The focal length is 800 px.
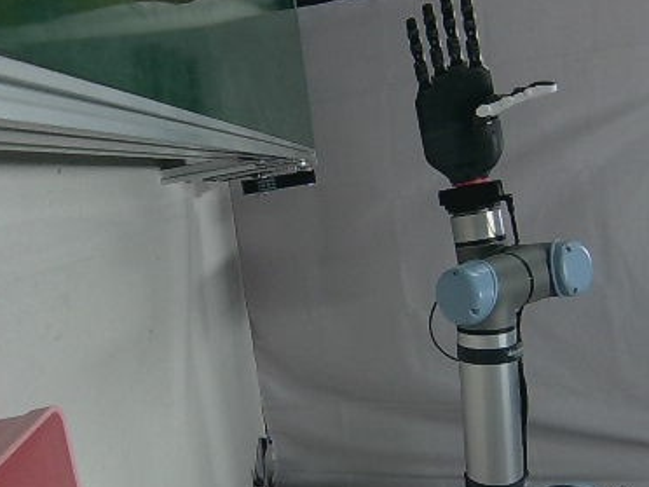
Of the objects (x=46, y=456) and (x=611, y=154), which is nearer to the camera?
(x=46, y=456)

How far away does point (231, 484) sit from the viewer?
123.9 cm

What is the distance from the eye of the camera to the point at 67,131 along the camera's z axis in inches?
11.03

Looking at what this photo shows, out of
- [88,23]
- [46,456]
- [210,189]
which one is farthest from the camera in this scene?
[210,189]

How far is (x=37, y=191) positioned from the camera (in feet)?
2.279

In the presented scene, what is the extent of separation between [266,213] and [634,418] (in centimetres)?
77.4

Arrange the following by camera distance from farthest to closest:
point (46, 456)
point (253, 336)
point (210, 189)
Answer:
point (253, 336), point (210, 189), point (46, 456)

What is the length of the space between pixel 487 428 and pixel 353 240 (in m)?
0.545

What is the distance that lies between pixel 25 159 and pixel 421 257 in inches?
37.08

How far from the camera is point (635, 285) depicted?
1.488 m

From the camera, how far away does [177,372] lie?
1.032 metres

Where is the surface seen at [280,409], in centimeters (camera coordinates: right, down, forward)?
(-8.8, 32.6, 157.2)

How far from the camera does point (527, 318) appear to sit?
1507 mm

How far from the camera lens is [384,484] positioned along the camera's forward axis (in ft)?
5.080

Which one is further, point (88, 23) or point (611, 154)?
point (611, 154)

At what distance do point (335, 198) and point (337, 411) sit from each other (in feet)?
1.357

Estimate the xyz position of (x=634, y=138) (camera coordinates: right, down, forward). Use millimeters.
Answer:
(539, -182, 1462)

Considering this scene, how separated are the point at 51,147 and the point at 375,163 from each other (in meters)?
1.183

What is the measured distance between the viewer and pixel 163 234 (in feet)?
3.457

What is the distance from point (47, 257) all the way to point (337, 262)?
2.841 ft

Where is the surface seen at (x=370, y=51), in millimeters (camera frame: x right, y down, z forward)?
(81, -343, 1463)

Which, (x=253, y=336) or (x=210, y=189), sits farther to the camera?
(x=253, y=336)

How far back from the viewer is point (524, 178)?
4.861ft
